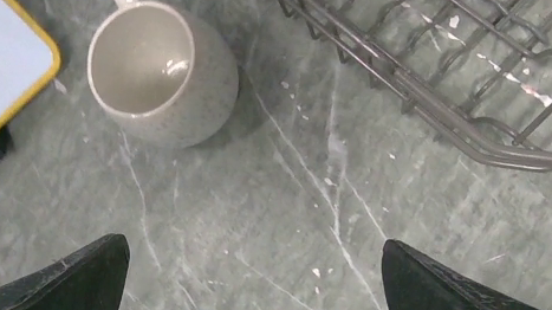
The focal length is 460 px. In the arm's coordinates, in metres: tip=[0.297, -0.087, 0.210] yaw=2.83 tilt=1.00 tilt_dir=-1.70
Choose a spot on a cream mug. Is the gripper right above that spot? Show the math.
Cream mug: at (162, 70)
Where the gripper would land: (341, 243)
Gap right in the picture ≈ -0.140 m
Gap up in the picture ≈ 0.141 m
Picture right, in the arm's axes = (cos(yaw), sin(yaw)) = (cos(2.83), sin(2.83)) = (-0.952, 0.307)
Picture up, in the arm's axes = (-sin(yaw), cos(yaw)) = (-0.307, -0.952)
Move = gap right × picture right + gap up × picture up = -0.140 × (-0.952, 0.307) + 0.141 × (-0.307, -0.952) = (0.090, -0.177) m
Goal = tip + move = (0.297, -0.087) + (0.090, -0.177) = (0.387, -0.264) m
Distance to move = √(0.090² + (-0.177)²) = 0.199 m
Lined up (within 0.02 m)? 0.199 ≥ 0.02, so no
